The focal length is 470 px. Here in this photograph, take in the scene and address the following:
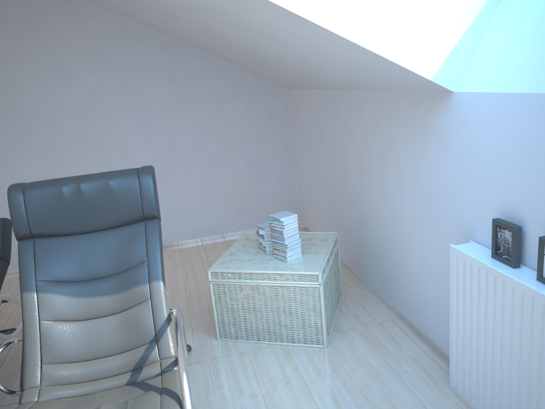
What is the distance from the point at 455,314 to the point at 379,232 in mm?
1070

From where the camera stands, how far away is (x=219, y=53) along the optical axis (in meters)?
4.34

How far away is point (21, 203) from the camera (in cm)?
237

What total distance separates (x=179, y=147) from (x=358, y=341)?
2807mm

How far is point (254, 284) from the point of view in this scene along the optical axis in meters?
2.95

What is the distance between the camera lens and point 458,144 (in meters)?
2.29

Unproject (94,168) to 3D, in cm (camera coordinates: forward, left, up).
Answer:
(470, 177, 36)

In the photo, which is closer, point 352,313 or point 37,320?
point 37,320

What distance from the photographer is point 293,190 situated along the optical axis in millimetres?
5266

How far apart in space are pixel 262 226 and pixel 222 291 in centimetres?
51

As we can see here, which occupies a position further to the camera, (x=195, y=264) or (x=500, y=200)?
(x=195, y=264)

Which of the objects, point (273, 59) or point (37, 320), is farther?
point (273, 59)

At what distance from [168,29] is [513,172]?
3118 millimetres

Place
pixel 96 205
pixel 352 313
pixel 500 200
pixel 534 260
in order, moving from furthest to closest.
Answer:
1. pixel 352 313
2. pixel 96 205
3. pixel 500 200
4. pixel 534 260

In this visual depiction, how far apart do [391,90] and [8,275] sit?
4.08 m

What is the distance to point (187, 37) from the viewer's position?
4.12 meters

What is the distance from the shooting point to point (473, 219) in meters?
2.27

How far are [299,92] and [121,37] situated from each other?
1774mm

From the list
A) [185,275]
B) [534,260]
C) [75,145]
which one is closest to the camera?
[534,260]

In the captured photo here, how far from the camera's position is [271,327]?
9.87ft

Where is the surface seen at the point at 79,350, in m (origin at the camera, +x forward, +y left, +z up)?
(2.24, 0.92, -0.69)

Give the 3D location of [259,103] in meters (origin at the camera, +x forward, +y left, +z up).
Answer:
(4.95, 0.14, 1.06)

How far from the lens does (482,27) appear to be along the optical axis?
2.22 m
